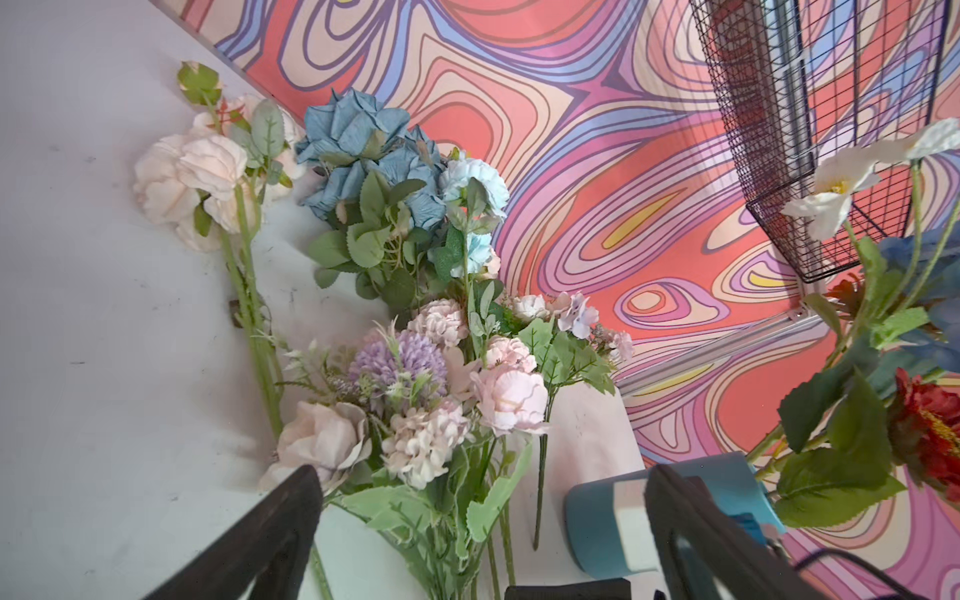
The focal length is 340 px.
| gripper lateral delta to the blue vase (mm; count right as positive) | 252 |
| Up/down (gripper camera) from the tool axis to the green leaf located at (828, 488) | down |
| the green leaf located at (828, 488) offset from gripper (L/R) (mm; use signs: + is right) | 292 |
| forward distance from the gripper tips along the tool axis to the blue vase (mm) | 167 |
